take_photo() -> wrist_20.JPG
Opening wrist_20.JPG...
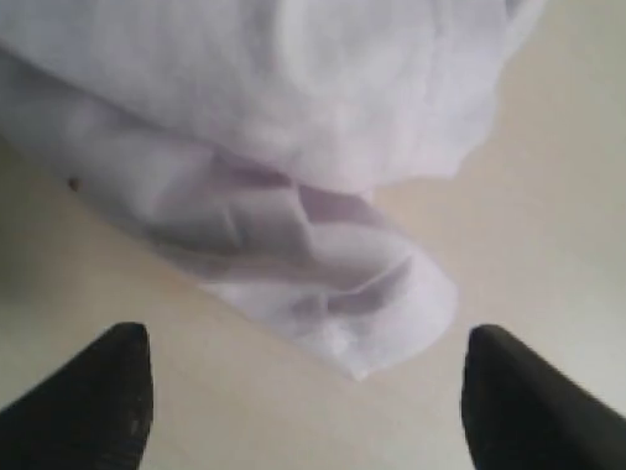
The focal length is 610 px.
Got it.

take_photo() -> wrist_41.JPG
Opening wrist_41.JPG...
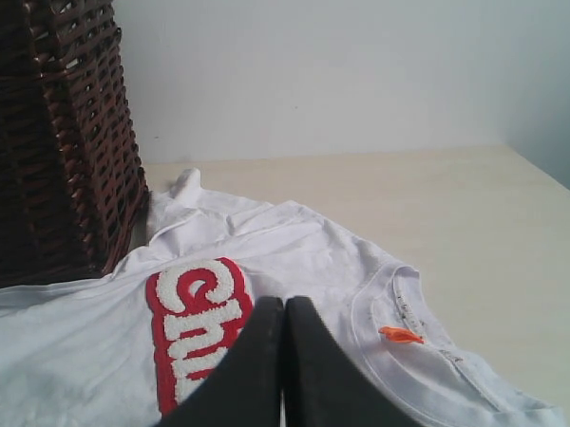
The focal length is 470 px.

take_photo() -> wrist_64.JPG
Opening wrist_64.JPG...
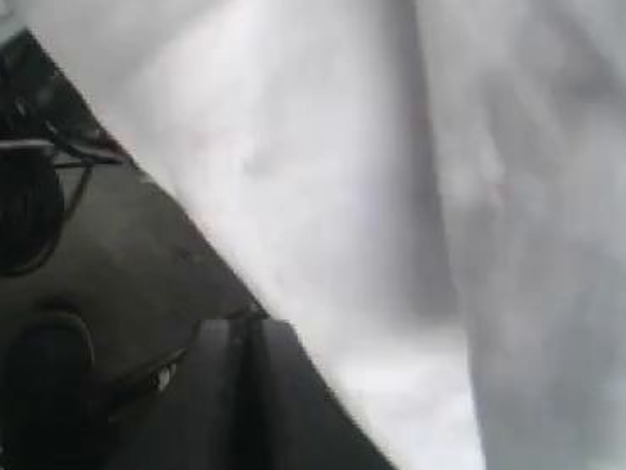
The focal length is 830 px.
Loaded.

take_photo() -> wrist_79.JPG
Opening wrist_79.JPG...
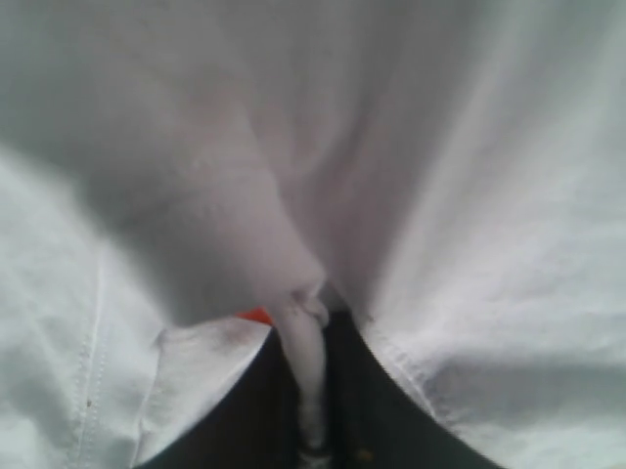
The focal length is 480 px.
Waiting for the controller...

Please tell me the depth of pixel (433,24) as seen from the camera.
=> 9.1 centimetres
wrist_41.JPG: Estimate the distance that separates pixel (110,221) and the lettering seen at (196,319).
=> 13.0 centimetres
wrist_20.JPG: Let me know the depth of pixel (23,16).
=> 10.2 centimetres
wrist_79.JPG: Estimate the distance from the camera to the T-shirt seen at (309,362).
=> 9.3 centimetres
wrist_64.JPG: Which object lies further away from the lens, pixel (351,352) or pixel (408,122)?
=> pixel (351,352)
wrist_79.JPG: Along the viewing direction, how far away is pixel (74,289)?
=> 11.9 centimetres
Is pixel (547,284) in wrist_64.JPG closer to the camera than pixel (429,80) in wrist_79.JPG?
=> no
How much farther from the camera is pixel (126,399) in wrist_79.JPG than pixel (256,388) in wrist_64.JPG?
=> 2.6 centimetres
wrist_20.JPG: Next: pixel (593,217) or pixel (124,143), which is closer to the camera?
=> pixel (124,143)
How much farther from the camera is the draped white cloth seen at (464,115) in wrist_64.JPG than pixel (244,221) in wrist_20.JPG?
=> 2.1 centimetres
